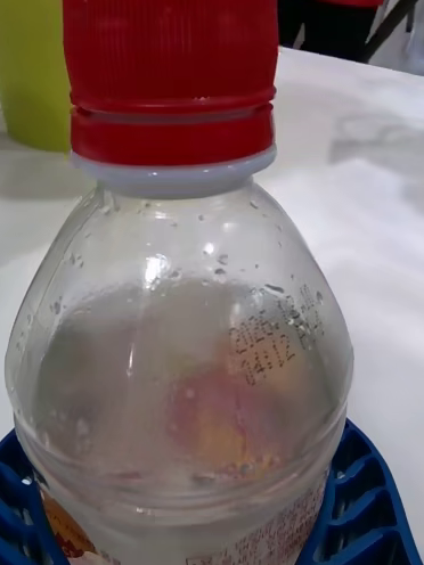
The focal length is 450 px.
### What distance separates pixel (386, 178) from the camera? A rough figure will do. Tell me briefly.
About 21 inches.

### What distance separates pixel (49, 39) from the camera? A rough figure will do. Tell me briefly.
About 15 inches.

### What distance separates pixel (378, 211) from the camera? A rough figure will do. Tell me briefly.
About 18 inches.

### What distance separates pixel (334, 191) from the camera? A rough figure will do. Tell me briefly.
About 19 inches.

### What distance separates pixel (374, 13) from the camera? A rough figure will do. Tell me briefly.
About 53 inches.

